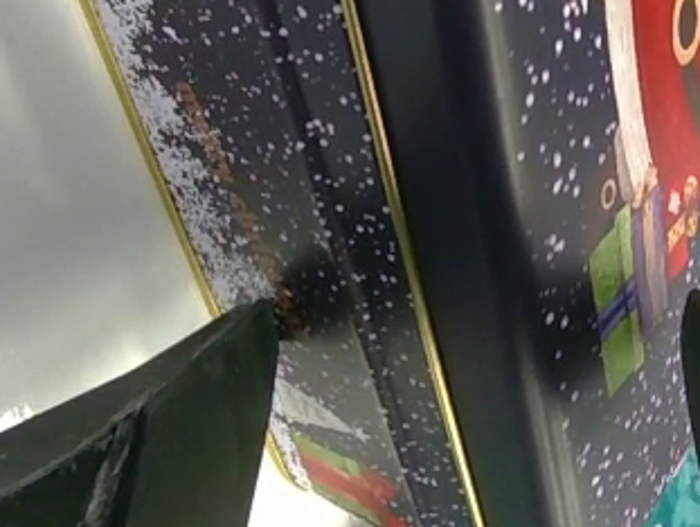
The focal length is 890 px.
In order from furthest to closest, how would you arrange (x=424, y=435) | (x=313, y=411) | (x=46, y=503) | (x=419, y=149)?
(x=313, y=411) > (x=424, y=435) > (x=419, y=149) > (x=46, y=503)

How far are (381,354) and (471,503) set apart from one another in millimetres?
30

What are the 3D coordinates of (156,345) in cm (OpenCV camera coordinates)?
(-3.3, 1.4, 16.3)

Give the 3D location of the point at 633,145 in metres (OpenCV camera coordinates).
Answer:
(0.042, -0.018, 0.127)

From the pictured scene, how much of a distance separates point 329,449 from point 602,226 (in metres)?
0.070

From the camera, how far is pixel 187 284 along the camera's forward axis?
165 mm

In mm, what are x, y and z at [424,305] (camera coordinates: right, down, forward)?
(10, 6, 121)

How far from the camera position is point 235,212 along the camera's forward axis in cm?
13.9

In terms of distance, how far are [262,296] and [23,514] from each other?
0.254ft

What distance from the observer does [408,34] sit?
9.7cm

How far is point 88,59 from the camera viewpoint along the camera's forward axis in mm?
141

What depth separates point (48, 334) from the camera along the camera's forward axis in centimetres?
14.7

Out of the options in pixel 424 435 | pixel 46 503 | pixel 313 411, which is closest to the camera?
pixel 46 503

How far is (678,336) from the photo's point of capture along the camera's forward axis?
0.156 metres

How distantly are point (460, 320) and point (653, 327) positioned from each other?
0.153 ft

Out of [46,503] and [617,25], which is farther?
[617,25]

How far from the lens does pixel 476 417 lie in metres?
0.128

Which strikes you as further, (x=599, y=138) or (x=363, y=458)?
(x=363, y=458)

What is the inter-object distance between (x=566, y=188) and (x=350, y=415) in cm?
5.9

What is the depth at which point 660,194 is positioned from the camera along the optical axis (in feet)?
0.453

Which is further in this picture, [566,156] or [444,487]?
[444,487]

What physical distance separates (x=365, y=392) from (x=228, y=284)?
0.102 feet

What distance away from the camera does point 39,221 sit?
142 millimetres
